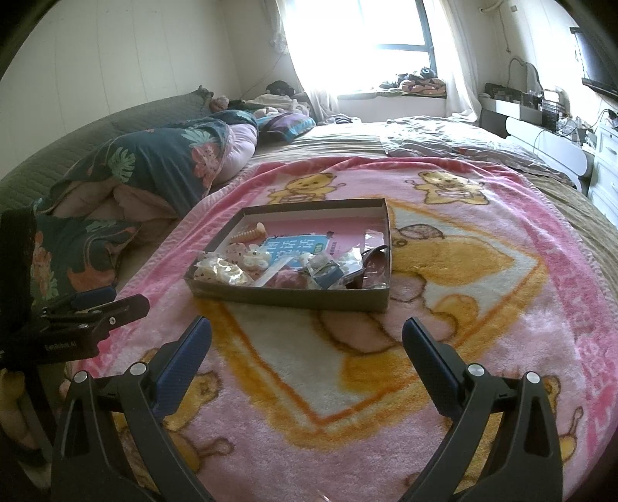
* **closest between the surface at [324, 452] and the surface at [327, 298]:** the surface at [324, 452]
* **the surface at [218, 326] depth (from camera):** 288 mm
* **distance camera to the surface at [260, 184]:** 687 mm
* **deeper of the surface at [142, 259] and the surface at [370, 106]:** the surface at [370, 106]
